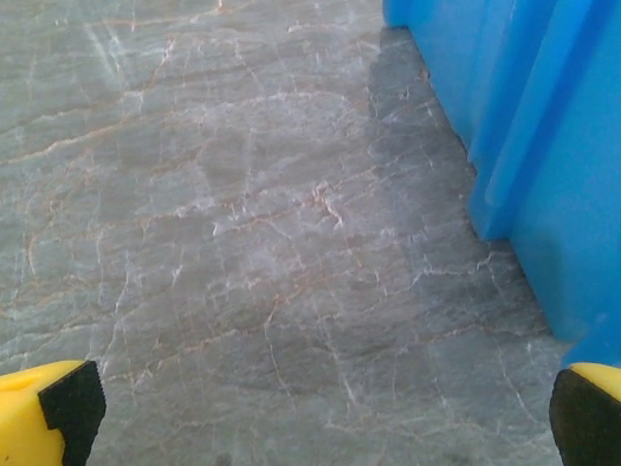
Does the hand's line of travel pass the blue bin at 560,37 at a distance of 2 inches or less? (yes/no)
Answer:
No.
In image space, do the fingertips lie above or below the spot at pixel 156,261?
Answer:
Below.
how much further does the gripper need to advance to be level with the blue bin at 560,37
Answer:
3.7 centimetres.
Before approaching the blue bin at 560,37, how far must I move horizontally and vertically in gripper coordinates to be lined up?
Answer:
Right by 4.9 centimetres; up by 6.3 centimetres.
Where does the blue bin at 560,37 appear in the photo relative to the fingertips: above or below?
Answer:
Above.
